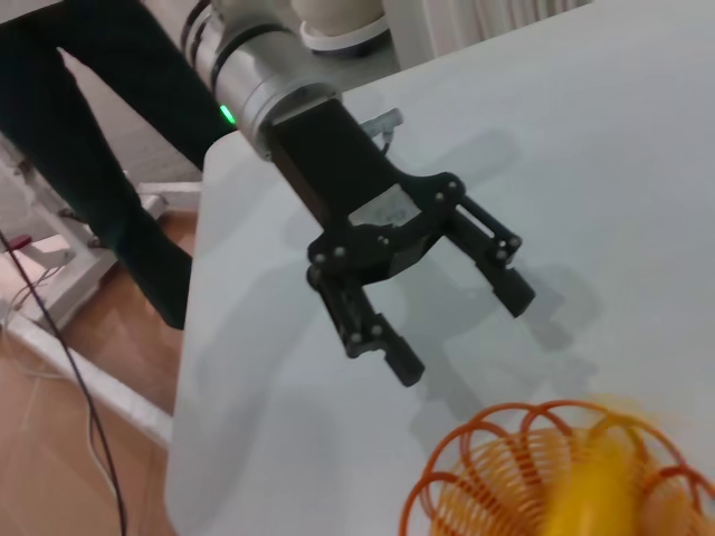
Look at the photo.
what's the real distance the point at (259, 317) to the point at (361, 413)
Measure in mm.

121 mm

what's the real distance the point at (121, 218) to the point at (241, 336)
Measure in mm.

983 mm

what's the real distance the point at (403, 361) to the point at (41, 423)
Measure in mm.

1535 mm

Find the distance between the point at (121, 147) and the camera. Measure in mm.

Estimated at 2246 mm.

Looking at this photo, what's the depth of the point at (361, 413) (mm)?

About 381 mm from the camera.

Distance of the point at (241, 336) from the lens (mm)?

Its depth is about 458 mm.

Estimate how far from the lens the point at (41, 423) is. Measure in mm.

About 1595 mm from the camera.

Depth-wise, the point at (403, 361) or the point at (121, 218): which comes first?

The point at (403, 361), it seems.

